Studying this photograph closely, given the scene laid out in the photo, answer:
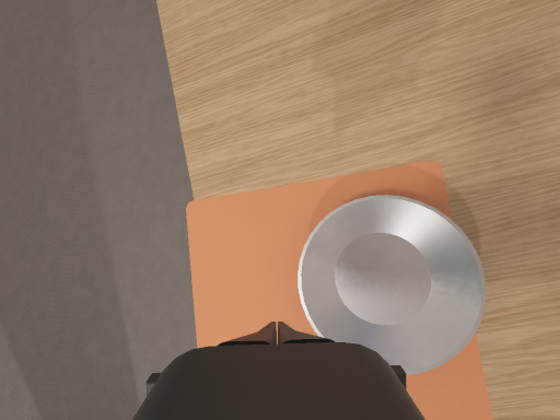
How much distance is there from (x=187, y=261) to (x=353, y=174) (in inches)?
36.58

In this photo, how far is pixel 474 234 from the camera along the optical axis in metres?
0.234

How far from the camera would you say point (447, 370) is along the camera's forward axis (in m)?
0.229

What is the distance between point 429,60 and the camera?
25.6cm

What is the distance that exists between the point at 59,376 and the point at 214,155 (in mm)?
1444

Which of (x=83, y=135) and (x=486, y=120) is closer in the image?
(x=486, y=120)

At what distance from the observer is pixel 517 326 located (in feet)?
0.726

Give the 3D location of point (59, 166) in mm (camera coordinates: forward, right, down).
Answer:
(1229, -1045, -205)

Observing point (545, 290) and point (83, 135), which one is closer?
point (545, 290)

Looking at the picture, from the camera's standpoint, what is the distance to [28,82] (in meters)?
1.321

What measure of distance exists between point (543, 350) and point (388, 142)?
21.9 cm

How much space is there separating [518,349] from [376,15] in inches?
13.42

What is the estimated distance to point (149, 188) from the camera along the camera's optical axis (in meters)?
1.109

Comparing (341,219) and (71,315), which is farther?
(71,315)

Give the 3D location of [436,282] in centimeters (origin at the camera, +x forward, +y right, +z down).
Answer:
(23.2, 14.0, 6.5)

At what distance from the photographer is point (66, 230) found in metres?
1.187

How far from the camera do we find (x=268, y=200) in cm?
27.9
